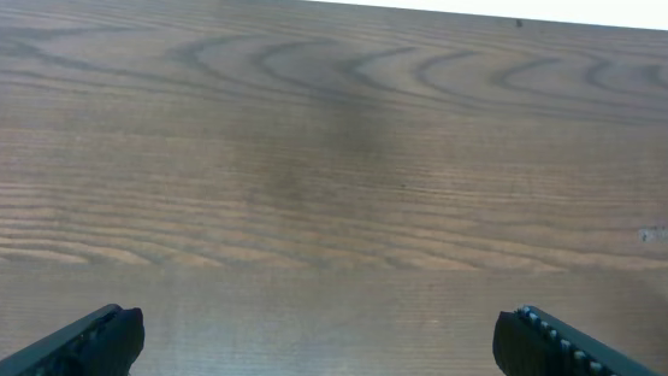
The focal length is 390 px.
Which of the spot at pixel [123, 342] and the spot at pixel [349, 129] is the camera farther from? The spot at pixel [349, 129].
So how much further back is the spot at pixel [561, 41] than the spot at pixel [459, 183], then? 92 millimeters.
Need depth of the spot at pixel [581, 323] from the camera. 422 millimeters.
How far is the spot at pixel [634, 341] from where the picture was taken? 422 millimeters.
What depth would a depth sensor at the camera report for the spot at pixel [508, 319]? 101 millimeters.
